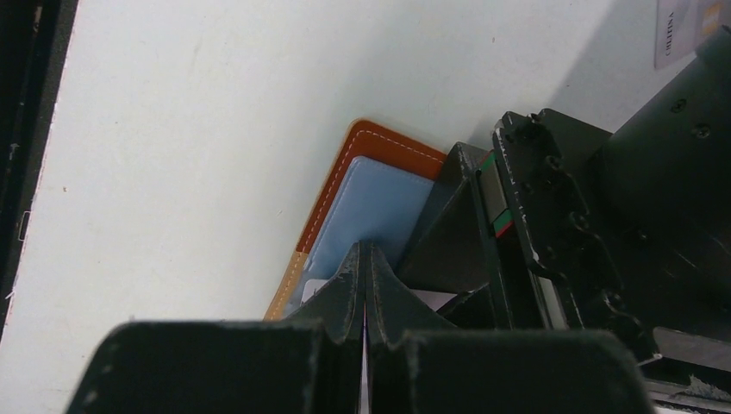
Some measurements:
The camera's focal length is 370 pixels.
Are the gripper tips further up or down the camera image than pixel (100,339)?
Up.
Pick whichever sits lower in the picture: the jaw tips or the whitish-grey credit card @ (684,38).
The jaw tips.
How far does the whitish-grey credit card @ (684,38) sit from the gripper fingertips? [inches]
About 6.6 in.
